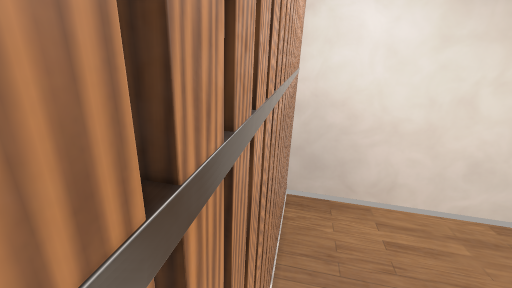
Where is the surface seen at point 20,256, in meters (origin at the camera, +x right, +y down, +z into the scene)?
(-0.070, 0.033, 0.071)

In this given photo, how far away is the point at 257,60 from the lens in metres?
0.380

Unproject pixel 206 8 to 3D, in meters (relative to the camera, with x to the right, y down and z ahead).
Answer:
(-0.036, -0.099, 0.174)

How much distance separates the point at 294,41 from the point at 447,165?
7.927 feet

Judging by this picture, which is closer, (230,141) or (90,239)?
(90,239)

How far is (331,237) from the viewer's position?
2255 millimetres

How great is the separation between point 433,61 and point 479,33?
15.46 inches

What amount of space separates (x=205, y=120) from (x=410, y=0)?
273.8 cm

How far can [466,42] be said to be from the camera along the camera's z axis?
2167 mm

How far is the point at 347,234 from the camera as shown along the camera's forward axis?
2305 mm

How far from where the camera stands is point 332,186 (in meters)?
2.901

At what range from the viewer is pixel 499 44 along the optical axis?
2.124 meters

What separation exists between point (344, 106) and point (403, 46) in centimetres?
75.5

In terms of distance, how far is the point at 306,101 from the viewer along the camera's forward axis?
8.624ft

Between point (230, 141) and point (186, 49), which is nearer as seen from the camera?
point (186, 49)

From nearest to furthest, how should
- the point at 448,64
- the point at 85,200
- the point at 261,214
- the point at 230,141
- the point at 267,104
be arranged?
the point at 85,200
the point at 230,141
the point at 267,104
the point at 261,214
the point at 448,64

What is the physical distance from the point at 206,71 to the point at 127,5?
0.219 feet

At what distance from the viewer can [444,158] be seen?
253.4 cm

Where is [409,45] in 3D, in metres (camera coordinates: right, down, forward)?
(1.458, -0.936, 2.263)

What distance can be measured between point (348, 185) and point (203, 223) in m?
2.909

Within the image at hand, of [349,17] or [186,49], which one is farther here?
[349,17]

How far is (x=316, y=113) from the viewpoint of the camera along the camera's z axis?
2.650 m

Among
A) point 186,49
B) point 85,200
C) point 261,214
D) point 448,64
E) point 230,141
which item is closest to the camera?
point 85,200
